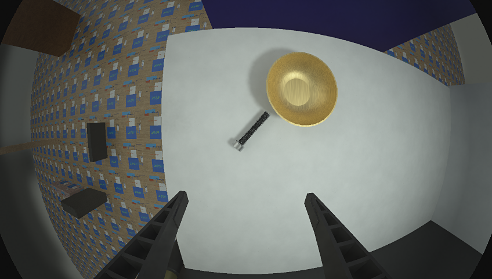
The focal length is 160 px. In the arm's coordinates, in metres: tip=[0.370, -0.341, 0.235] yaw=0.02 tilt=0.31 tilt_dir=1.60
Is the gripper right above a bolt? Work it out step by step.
Bolt: at (247, 135)
Where the gripper would land: (247, 149)
Error right in the picture ≈ 0.000 m
Error up in the picture ≈ 0.032 m
Picture right, in the arm's axes = (cos(yaw), sin(yaw)) = (cos(0.02), sin(0.02)) = (1.000, 0.020)
Picture up, in the arm's axes = (-sin(yaw), cos(yaw)) = (-0.020, 1.000)
Move = error right × picture right + error up × picture up = 0.000 × (1.000, 0.020) + 0.032 × (-0.020, 1.000) = (-0.001, 0.032) m
Target = tip + move = (0.370, -0.341) + (-0.001, 0.032) = (0.369, -0.309) m
Length of the move = √((-0.001)² + 0.032²) = 0.032 m
Lined up (within 0.02 m)? 0.032 ≥ 0.02, so no
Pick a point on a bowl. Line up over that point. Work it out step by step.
Bowl: at (301, 89)
Where the gripper would land: (247, 149)
Error right in the picture ≈ 0.120 m
Error up in the picture ≈ 0.137 m
Picture right, in the arm's axes = (cos(yaw), sin(yaw)) = (cos(0.02), sin(0.02)) = (1.000, 0.020)
Picture up, in the arm's axes = (-sin(yaw), cos(yaw)) = (-0.020, 1.000)
Move = error right × picture right + error up × picture up = 0.120 × (1.000, 0.020) + 0.137 × (-0.020, 1.000) = (0.117, 0.139) m
Target = tip + move = (0.370, -0.341) + (0.117, 0.139) = (0.487, -0.202) m
Length of the move = √(0.117² + 0.139²) = 0.182 m
Lined up already (within 0.02 m)? 0.182 ≥ 0.02, so no
